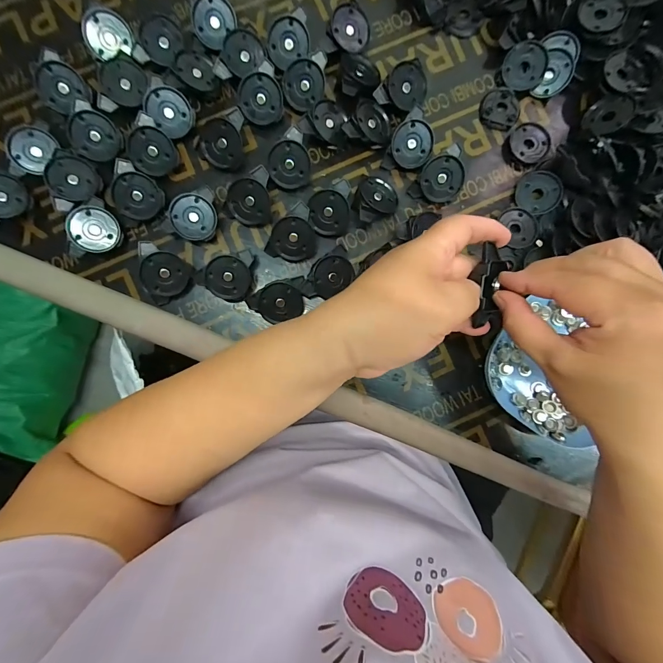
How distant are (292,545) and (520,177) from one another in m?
0.397

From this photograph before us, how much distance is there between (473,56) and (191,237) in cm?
35.6

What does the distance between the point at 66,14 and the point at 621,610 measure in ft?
2.365

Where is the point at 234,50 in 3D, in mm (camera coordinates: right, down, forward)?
(-95, -275, 327)

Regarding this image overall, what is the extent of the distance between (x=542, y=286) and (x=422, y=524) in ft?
0.583

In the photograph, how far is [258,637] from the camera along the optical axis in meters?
0.156

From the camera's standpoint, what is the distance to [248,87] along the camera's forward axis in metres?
0.328

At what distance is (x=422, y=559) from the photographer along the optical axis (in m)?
0.208

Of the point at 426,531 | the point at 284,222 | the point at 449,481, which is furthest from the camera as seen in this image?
the point at 449,481

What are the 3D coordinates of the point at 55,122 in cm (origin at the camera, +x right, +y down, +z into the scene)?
(-27.8, -21.0, 33.6)

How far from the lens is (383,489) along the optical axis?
266 mm

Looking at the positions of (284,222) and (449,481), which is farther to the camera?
(449,481)

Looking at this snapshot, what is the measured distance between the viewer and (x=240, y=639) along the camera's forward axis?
15.3 cm

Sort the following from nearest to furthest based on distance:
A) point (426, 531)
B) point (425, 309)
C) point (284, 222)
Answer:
point (425, 309), point (426, 531), point (284, 222)

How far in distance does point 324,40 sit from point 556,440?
460mm

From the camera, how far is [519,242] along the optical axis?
34.6 centimetres

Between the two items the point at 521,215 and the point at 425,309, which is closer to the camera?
the point at 425,309

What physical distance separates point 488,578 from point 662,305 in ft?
0.589

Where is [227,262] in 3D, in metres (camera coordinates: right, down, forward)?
(-0.101, -0.067, 0.325)

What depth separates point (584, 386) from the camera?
0.192 meters

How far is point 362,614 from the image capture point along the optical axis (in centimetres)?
17.3

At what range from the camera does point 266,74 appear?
323 mm

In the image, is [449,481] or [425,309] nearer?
[425,309]
